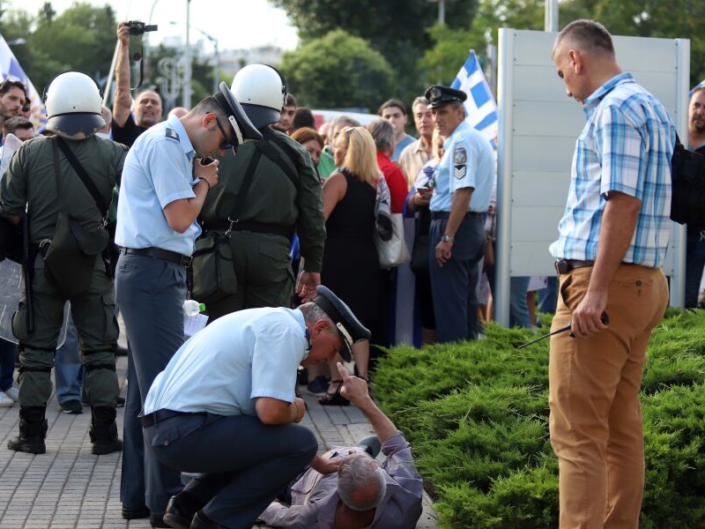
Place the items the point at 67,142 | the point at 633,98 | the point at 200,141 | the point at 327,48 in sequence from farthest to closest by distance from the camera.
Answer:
the point at 327,48 > the point at 67,142 > the point at 200,141 > the point at 633,98

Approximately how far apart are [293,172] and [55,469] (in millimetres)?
2144

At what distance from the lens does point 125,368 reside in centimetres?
1032

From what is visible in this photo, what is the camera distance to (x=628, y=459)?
4917mm

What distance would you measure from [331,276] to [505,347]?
1.57 meters

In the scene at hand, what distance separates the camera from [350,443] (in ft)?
24.3

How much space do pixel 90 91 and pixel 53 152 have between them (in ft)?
1.34

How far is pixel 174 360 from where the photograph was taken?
16.9 feet

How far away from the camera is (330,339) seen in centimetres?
496

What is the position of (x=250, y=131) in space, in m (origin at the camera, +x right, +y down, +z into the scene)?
(-0.45, -0.59, 5.47)

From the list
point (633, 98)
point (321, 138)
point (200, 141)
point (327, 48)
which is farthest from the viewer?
point (327, 48)

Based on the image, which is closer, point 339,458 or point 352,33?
point 339,458

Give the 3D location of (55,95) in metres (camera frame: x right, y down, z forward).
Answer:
(-1.66, -0.94, 6.87)

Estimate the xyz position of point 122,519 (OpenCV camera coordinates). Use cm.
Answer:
(-107, 119, 572)

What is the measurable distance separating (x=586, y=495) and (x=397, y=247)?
4.69 m

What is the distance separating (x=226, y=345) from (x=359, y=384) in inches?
32.1

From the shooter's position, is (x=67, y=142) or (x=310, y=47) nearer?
(x=67, y=142)

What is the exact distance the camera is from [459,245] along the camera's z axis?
9074 millimetres

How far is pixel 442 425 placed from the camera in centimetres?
644

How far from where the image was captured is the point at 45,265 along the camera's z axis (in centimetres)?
680

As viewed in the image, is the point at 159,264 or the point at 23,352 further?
the point at 23,352

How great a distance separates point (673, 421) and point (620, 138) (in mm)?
1697

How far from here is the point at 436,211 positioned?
30.1ft
